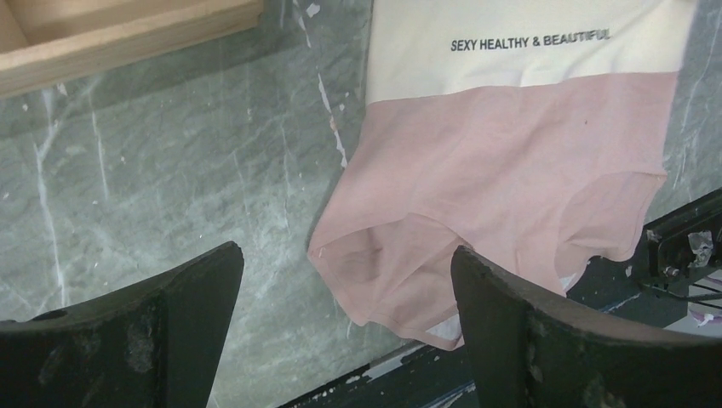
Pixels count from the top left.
Is the pink underwear within a radius of 30cm around the gripper fingertips?
Yes
